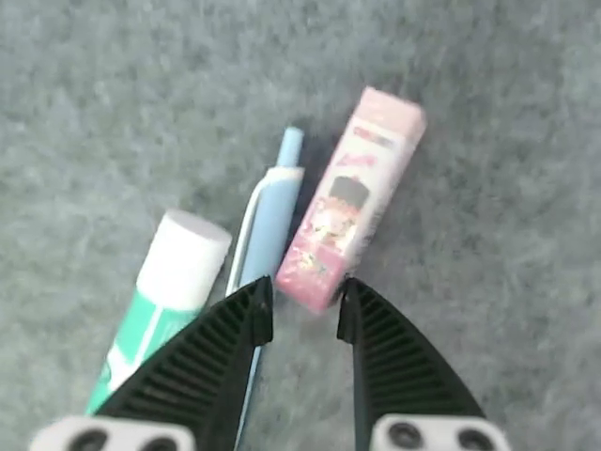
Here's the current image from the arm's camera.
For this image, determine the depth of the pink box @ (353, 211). ~12.0 centimeters
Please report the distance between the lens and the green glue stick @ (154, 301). ~12.3 centimeters
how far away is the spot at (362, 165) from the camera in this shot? ~11.8 centimeters
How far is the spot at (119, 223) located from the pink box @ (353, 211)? ~7.5 centimeters
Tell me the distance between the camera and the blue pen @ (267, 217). ~13.0 centimeters
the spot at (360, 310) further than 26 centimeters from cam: nope
